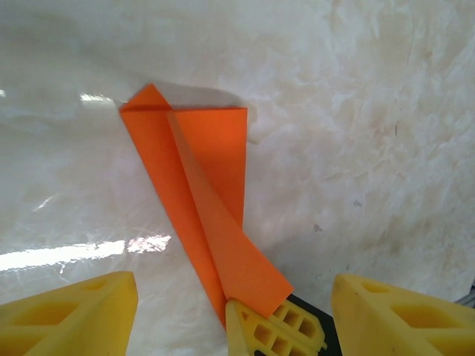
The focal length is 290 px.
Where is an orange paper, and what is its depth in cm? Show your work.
Pixel: (191, 150)
Endpoints: (182, 111), (275, 308)
Apparent span = sqrt((275 - 182)^2 + (308 - 111)^2) = 218 px
True span: about 13.2 cm
Depth = focal length * true span / apparent span = 290 * 13.2 / 218 = 17.6 cm
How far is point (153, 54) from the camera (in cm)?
14.4
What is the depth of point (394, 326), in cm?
6.0
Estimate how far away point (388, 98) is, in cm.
25.4
